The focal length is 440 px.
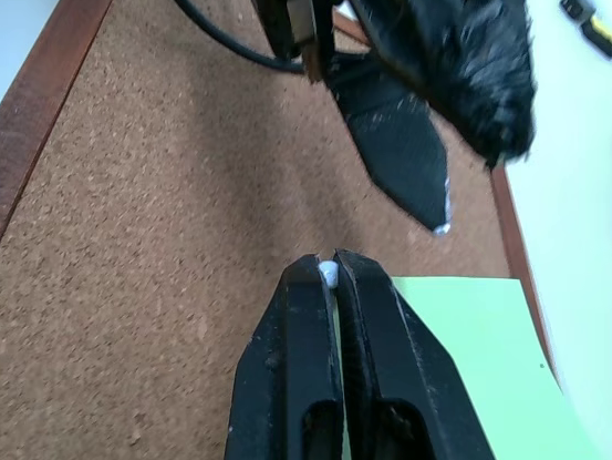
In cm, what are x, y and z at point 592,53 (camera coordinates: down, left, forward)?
(-24.3, -39.5, 61.3)

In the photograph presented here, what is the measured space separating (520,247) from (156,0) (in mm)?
264

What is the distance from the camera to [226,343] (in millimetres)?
156

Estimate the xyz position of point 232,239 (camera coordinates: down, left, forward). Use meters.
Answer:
(0.004, 0.030, 0.176)

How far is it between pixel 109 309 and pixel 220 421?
0.052 metres

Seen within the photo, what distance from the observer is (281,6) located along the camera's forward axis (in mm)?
126

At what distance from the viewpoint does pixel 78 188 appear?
0.149 meters

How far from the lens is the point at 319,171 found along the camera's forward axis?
0.219m

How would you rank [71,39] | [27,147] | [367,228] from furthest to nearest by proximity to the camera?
1. [367,228]
2. [71,39]
3. [27,147]

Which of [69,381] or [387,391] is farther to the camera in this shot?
[69,381]

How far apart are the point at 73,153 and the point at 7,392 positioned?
81 mm

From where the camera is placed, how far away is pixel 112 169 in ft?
0.523

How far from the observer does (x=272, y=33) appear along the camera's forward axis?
0.448ft

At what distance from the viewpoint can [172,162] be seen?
17.5cm

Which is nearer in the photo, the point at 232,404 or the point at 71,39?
the point at 232,404

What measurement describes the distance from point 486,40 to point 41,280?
0.136 metres

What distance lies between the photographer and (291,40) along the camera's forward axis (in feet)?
0.458

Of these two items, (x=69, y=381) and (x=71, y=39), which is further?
(x=71, y=39)

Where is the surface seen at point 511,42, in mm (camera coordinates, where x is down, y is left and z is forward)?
(-35, -39, 83)

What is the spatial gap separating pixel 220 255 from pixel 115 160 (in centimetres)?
5.4

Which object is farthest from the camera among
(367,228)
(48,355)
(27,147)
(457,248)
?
(457,248)

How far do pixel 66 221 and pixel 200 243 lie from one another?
0.047 metres

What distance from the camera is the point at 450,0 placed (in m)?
0.084
